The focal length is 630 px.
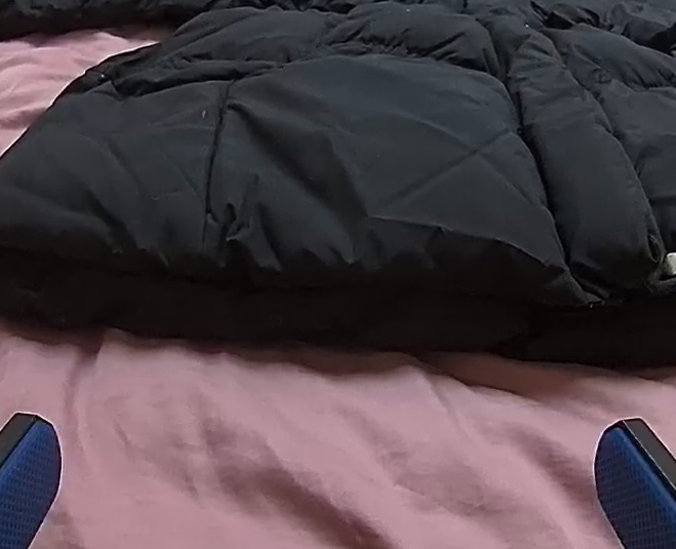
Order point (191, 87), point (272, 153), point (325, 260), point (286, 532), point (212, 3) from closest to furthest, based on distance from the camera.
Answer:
point (286, 532), point (325, 260), point (272, 153), point (191, 87), point (212, 3)

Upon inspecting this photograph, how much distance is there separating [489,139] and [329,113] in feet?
0.25

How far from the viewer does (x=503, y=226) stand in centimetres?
24.7

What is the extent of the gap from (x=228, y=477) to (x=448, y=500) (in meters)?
0.08

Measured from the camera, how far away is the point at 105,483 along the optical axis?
214 millimetres

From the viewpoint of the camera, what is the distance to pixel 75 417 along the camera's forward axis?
0.23 meters

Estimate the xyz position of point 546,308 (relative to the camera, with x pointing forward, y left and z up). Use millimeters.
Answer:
(260, -89, -15)

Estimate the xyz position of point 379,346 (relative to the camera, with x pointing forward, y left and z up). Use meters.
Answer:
(0.269, -0.017, -0.031)

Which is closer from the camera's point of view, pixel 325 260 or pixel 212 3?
pixel 325 260

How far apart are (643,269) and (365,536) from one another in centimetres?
15.3

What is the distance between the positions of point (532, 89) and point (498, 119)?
0.06 m

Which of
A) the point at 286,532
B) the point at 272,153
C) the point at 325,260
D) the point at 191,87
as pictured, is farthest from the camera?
the point at 191,87

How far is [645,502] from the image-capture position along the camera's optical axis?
0.290 feet

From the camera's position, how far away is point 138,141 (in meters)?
0.28

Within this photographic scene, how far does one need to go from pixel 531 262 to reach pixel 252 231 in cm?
11.2

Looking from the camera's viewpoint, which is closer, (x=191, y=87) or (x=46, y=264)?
(x=46, y=264)

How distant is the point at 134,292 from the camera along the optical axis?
0.856 feet

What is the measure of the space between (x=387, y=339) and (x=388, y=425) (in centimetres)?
4.4

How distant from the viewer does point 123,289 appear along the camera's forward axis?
260 millimetres

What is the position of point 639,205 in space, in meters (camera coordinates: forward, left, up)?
(0.252, -0.131, 0.028)

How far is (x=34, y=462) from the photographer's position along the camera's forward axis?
0.10 metres

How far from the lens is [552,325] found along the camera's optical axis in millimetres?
264

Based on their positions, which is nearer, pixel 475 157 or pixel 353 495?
pixel 353 495
